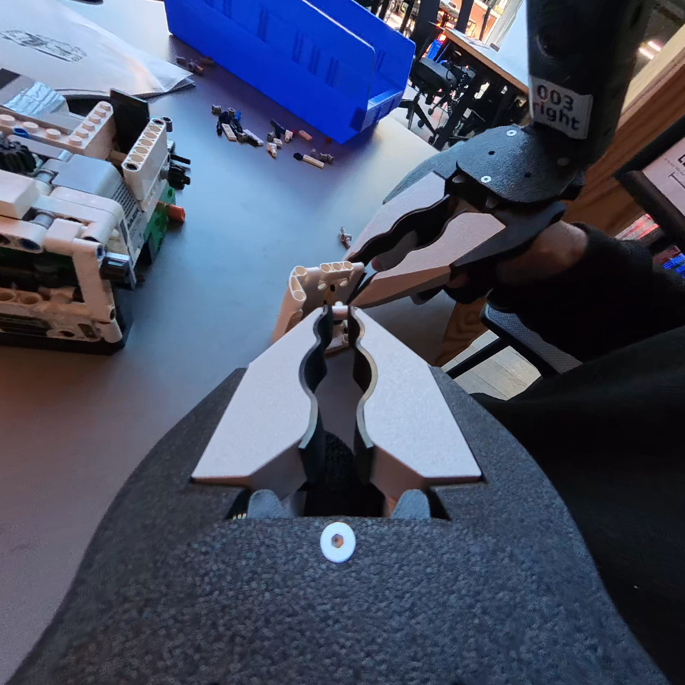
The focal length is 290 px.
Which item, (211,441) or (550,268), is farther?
(550,268)

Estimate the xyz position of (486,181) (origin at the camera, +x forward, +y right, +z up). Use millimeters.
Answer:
(177, 88, 99)

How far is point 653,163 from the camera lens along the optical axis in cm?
42.8

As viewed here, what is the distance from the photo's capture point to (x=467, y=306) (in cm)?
85.6

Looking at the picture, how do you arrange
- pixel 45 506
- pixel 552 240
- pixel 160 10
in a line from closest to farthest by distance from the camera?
pixel 45 506 < pixel 552 240 < pixel 160 10

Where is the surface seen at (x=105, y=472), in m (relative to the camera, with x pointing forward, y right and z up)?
(0.126, -0.104, -0.057)

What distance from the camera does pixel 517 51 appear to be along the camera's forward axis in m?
2.78

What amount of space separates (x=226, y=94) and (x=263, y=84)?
0.06 metres

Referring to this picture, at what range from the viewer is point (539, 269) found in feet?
0.76

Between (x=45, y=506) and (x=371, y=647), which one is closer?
(x=371, y=647)

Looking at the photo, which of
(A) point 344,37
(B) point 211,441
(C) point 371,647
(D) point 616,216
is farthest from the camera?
(D) point 616,216

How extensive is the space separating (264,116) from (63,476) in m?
0.41

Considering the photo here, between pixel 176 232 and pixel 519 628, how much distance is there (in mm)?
254

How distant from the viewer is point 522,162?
17.5 centimetres

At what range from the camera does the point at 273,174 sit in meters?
0.29

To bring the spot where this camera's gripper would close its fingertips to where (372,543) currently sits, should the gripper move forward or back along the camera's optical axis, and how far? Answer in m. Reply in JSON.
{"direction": "back", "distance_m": 0.103}

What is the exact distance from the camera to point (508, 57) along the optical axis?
9.212 feet

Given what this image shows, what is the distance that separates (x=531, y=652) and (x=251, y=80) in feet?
1.75

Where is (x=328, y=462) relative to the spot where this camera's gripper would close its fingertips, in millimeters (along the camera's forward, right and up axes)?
(8, -8, -81)

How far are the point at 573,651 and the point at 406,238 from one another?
0.676 feet

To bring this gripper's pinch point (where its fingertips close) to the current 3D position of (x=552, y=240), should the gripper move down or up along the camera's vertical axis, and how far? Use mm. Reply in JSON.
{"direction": "up", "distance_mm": 62}

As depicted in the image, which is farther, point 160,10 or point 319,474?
point 160,10

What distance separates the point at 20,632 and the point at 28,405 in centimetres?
8.2

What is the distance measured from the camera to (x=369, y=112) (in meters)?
0.36

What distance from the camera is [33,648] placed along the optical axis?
0.10 metres

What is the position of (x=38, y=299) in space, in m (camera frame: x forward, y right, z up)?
(0.123, -0.130, 0.019)

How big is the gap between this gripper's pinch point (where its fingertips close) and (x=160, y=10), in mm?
575
